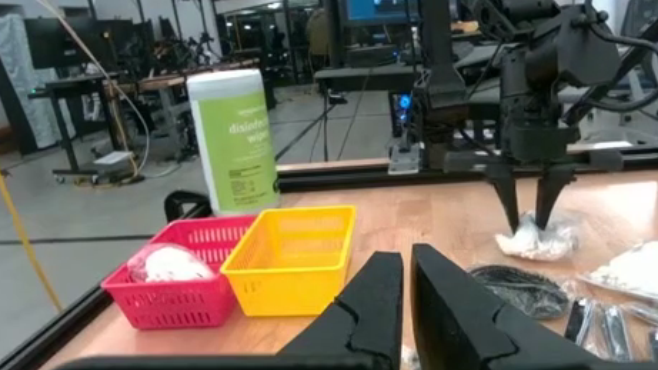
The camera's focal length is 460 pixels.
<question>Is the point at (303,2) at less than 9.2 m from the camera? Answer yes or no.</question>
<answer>yes</answer>
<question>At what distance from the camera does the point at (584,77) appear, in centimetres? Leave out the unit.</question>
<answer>39.2</answer>
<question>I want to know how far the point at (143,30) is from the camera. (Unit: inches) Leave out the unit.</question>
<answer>180.5</answer>
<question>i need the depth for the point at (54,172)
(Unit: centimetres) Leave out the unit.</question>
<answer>471.7</answer>
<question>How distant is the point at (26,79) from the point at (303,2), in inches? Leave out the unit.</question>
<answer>119.3</answer>
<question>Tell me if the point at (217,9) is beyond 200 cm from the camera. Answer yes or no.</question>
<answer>yes</answer>
